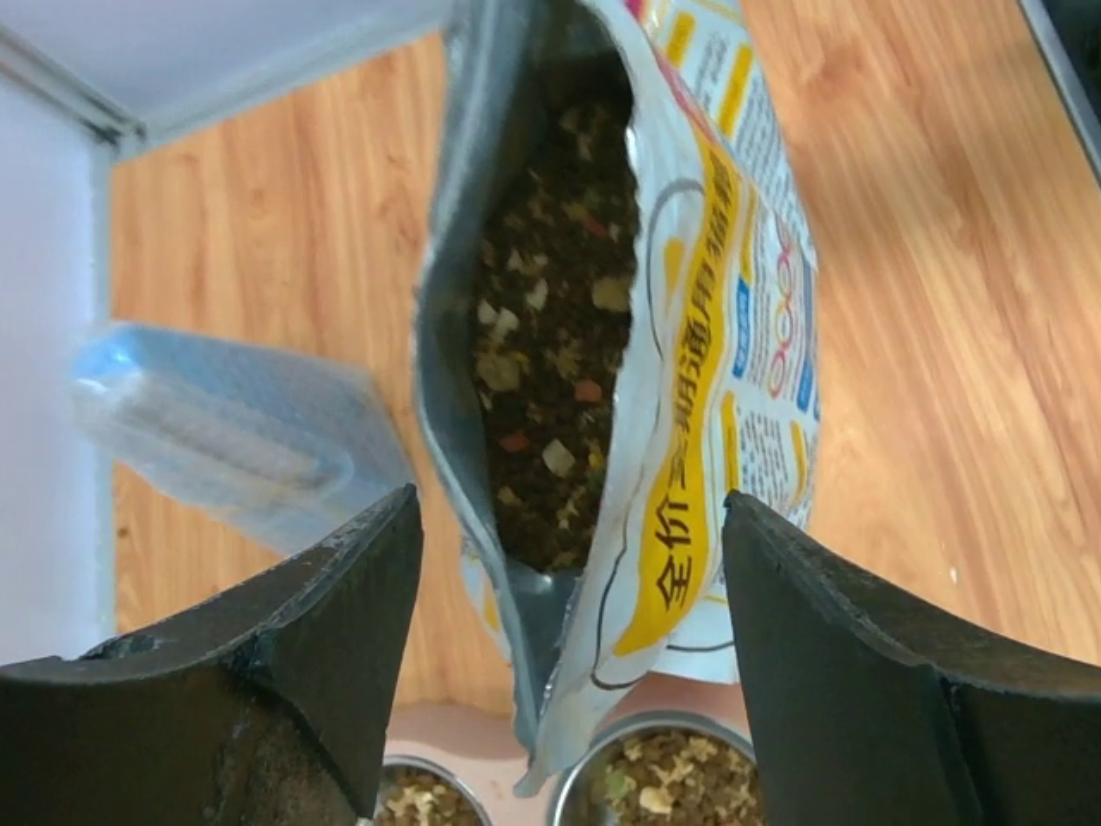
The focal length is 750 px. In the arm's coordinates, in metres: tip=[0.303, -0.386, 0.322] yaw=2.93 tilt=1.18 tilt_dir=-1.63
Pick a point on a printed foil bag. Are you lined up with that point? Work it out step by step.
Printed foil bag: pixel (613, 618)
Going straight down, the gripper lands at: (628, 530)
Offset right in the picture ≈ -0.006 m
Offset up in the picture ≈ -0.021 m
Picture right, in the arm's axes = (cos(yaw), sin(yaw)) = (cos(2.93), sin(2.93)) = (-0.978, 0.210)
Picture up, in the arm's axes = (-sin(yaw), cos(yaw)) = (-0.210, -0.978)
Move = offset right × picture right + offset up × picture up = -0.006 × (-0.978, 0.210) + (-0.021) × (-0.210, -0.978) = (0.010, 0.019) m
Goal = tip + move = (0.303, -0.386) + (0.010, 0.019) = (0.313, -0.367) m
Length of the move = √(0.010² + 0.019²) = 0.021 m
Lined up (within 0.02 m)? 0.021 ≥ 0.02, so no
